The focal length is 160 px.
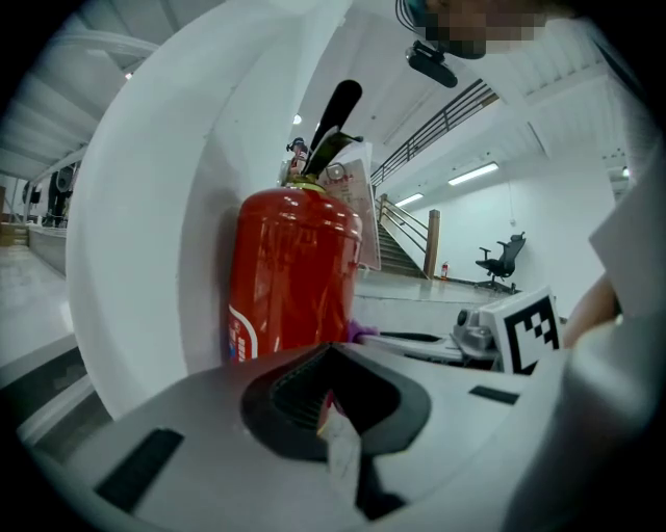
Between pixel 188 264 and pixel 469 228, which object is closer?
pixel 188 264

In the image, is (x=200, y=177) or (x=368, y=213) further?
(x=368, y=213)

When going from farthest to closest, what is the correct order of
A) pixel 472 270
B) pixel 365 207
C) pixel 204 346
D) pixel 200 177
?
pixel 472 270 > pixel 365 207 > pixel 204 346 > pixel 200 177

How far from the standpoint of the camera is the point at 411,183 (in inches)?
139.14

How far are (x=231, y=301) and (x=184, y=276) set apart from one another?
0.161 ft

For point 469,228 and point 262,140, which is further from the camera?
point 469,228

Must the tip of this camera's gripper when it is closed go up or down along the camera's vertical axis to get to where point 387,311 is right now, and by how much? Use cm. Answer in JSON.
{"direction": "down", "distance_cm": 3.7}

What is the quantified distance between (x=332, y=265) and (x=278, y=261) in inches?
1.57

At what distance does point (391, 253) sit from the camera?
2860 millimetres

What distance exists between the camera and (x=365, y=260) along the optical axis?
203 mm

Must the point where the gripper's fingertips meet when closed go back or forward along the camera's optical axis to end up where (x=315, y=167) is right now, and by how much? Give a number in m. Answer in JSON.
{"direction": "forward", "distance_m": 0.031}

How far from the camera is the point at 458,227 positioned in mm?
2995

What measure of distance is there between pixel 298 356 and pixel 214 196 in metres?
0.131

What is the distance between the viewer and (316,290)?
114 mm

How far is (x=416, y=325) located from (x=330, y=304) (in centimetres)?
29.7

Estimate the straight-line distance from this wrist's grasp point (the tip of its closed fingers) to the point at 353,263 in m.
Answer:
0.063

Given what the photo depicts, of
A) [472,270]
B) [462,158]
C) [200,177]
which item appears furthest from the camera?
[472,270]

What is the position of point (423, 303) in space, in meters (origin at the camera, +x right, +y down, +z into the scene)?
(0.205, 0.084, 0.319)

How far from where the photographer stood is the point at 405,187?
3.769 metres

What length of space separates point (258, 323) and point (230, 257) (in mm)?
88

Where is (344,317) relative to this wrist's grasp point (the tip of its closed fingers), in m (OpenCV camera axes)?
(0.004, -0.008, 0.027)

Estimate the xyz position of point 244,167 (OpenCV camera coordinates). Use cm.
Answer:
(-9.3, -10.5, 13.8)

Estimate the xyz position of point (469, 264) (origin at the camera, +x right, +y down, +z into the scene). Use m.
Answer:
(2.962, -0.048, 2.732)

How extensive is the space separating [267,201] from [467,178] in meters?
4.128

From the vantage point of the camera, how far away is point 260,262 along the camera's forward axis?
10.7 cm

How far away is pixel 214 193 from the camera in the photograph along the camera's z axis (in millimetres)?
99

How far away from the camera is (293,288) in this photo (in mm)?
109
